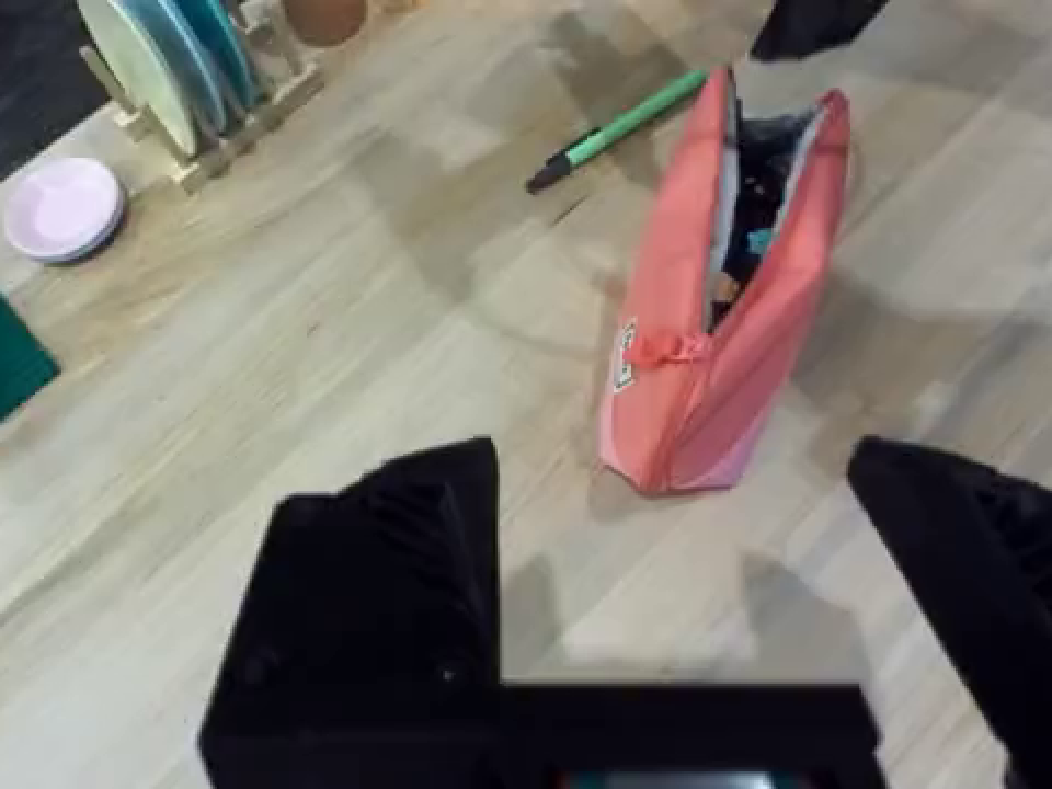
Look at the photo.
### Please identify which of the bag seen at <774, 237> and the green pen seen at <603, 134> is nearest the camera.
The bag.

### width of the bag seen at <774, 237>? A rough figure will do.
9cm.

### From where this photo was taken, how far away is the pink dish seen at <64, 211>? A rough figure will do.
54cm.

